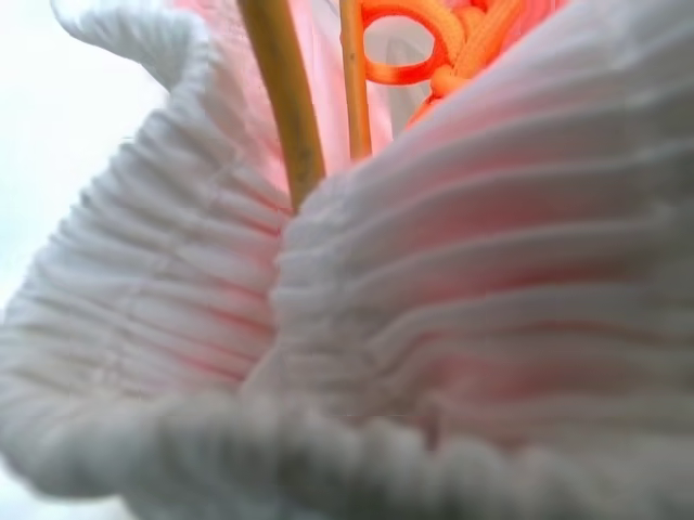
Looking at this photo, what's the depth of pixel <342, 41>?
11.5 centimetres
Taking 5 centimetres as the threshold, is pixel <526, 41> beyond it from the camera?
yes
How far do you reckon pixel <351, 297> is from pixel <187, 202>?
4.4 centimetres
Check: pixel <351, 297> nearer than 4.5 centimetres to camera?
no
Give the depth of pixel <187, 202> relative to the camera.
8.9 centimetres
